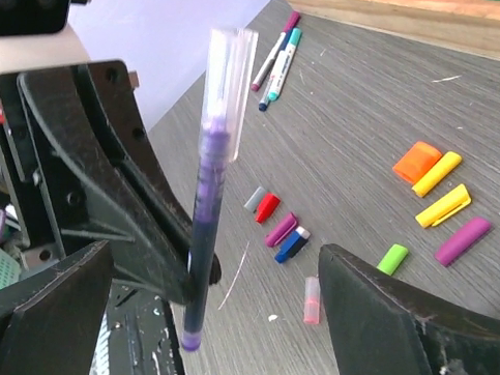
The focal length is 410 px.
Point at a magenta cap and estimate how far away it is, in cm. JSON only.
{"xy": [475, 229], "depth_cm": 27.9}
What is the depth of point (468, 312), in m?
0.083
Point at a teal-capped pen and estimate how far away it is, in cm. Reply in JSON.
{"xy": [295, 34], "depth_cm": 57.3}
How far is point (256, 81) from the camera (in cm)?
58.4
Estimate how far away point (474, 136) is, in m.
0.323
